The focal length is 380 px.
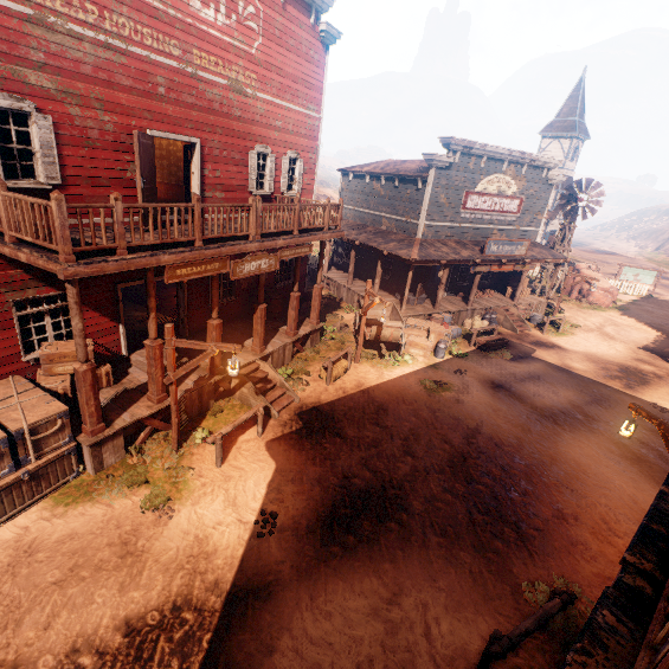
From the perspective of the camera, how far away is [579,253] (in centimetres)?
5904

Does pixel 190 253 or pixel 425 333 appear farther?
pixel 425 333

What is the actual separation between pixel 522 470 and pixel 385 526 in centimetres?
462

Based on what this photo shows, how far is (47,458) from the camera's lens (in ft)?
24.1

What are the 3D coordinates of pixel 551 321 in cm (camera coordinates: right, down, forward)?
(1273, -76, 2301)

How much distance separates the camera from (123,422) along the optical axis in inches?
335

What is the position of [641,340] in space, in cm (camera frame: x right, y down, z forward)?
(1738, 35, 2241)

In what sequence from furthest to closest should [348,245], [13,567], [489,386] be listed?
[348,245], [489,386], [13,567]

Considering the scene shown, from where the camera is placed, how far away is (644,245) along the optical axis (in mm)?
69151

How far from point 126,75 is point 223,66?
3479 mm

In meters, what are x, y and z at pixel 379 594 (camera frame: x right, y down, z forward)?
(0.78, 4.61, 6.71)

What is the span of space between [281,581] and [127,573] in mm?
2678

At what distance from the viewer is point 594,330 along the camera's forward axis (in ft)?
75.7

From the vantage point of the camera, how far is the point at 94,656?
5.25 m

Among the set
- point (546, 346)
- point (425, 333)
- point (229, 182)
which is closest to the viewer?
point (229, 182)

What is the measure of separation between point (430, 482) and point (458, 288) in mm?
15347

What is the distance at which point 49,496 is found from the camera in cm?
754

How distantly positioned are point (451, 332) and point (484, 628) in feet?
44.0

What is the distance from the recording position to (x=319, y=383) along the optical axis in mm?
13295

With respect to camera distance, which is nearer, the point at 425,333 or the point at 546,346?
the point at 425,333

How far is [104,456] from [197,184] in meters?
8.30

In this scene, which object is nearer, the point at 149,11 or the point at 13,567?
the point at 13,567

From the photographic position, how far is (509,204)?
22.0 m
